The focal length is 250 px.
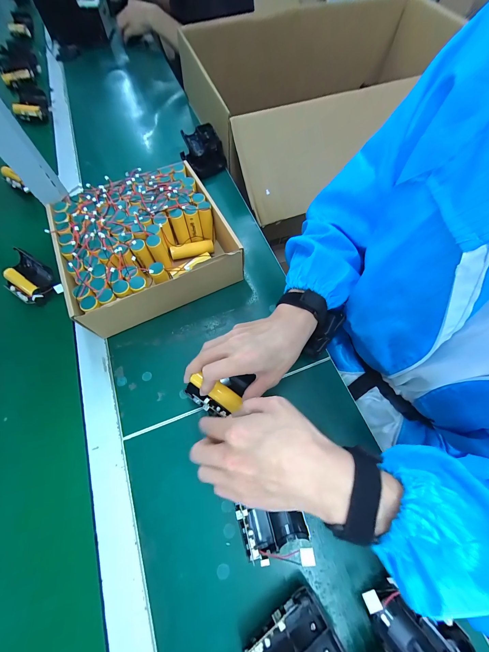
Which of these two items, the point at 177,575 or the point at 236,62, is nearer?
the point at 177,575

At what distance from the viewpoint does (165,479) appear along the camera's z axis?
0.985 feet

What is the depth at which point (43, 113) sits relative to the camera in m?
0.651

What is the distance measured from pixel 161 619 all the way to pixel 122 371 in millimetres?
269

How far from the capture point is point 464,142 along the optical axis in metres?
0.186

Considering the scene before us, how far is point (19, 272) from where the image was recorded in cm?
41.1

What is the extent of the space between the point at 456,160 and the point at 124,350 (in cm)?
41.5

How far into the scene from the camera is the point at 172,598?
10.25 inches

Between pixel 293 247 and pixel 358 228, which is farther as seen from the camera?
pixel 293 247

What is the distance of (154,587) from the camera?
26.1 cm

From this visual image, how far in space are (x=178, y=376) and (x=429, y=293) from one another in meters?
0.309

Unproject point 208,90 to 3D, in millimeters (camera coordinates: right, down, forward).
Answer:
(-103, -680, 731)

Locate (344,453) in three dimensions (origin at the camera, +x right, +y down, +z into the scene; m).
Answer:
(0.079, 0.100, 0.199)

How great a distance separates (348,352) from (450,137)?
296 millimetres

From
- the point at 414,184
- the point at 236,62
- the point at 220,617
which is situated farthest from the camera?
the point at 236,62

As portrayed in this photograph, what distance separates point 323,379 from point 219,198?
1.277 ft

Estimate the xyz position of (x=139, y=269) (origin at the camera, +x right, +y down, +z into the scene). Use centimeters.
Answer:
(-14.2, -7.6, 34.1)

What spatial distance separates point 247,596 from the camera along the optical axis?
0.853 feet

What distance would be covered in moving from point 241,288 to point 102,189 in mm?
273

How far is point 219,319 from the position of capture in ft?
1.283

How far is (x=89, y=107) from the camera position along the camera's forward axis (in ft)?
2.656

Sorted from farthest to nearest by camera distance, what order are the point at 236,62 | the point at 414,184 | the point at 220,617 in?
the point at 236,62 > the point at 220,617 > the point at 414,184

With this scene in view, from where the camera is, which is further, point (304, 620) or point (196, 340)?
point (196, 340)
